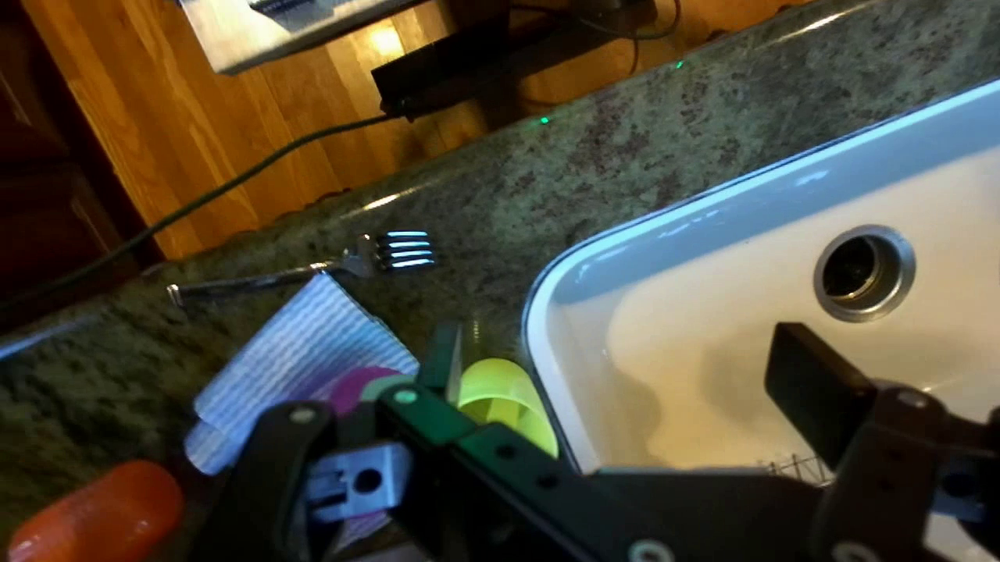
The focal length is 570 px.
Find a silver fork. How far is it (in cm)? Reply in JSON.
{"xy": [401, 250], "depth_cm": 39.8}
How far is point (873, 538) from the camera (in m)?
0.071
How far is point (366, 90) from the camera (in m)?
1.275
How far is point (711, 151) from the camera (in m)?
0.388
